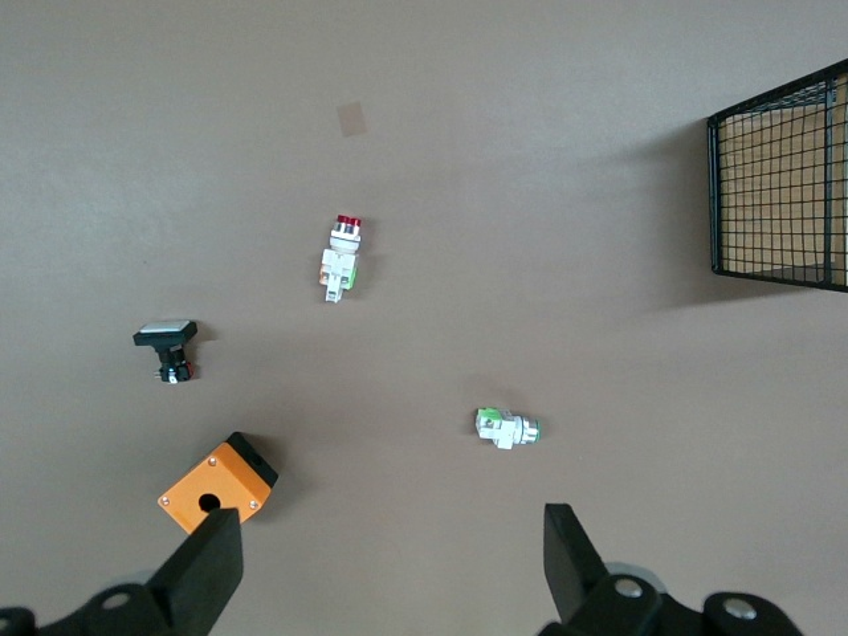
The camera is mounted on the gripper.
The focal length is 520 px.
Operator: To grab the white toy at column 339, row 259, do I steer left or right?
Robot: I'd say left.
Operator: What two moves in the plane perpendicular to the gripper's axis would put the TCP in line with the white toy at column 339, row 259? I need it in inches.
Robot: Move 2.9 inches to the left and 3.7 inches up.
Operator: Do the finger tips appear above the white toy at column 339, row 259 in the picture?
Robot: No.
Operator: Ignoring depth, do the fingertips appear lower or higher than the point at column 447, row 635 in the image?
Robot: In the image, the fingertips appear higher than the point at column 447, row 635.
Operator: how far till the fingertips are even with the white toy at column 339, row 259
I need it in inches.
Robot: I'd say 13.0 inches.
